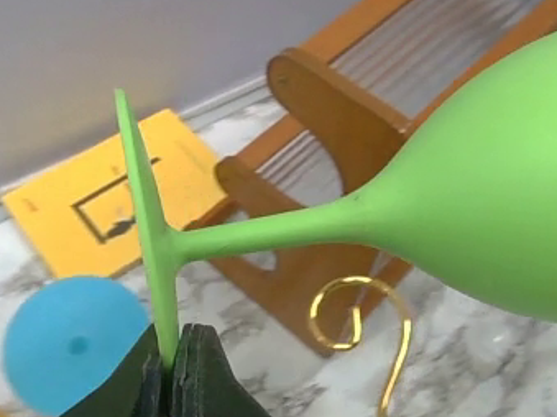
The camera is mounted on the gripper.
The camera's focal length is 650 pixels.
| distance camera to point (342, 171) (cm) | 40.9 |
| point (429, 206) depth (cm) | 14.9 |
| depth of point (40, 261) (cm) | 62.8 |
